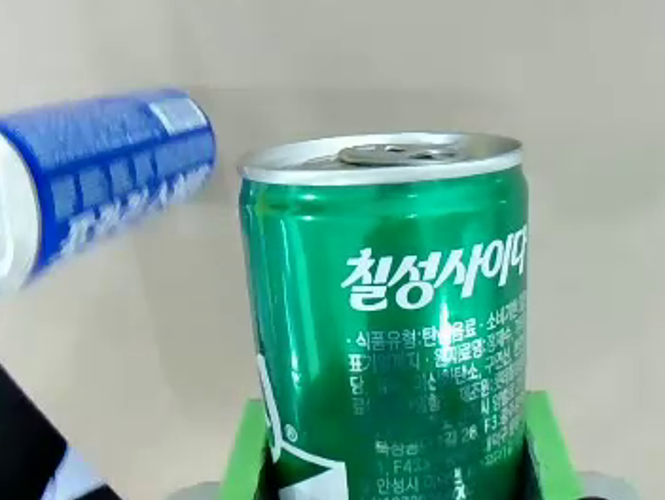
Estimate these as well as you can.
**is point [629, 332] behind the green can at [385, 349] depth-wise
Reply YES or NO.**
YES

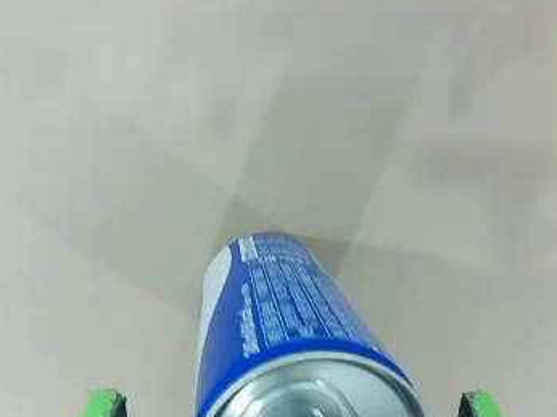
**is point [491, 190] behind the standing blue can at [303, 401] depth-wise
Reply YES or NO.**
YES

